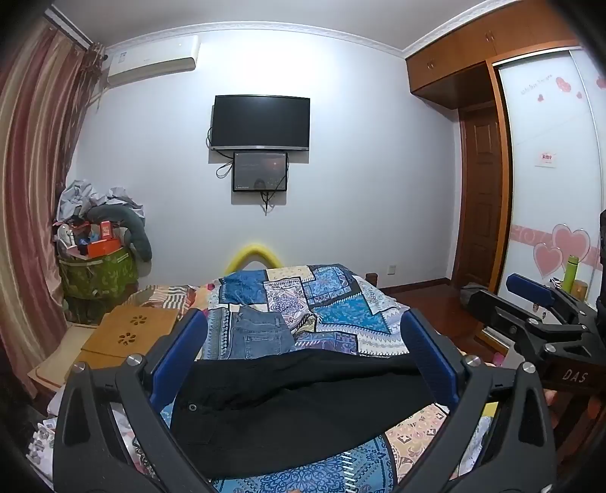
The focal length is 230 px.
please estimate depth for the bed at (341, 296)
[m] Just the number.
0.95
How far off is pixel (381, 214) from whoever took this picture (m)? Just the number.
2.00
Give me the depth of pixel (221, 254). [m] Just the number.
1.73
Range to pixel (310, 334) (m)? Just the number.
0.64
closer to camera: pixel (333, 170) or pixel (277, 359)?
pixel (277, 359)
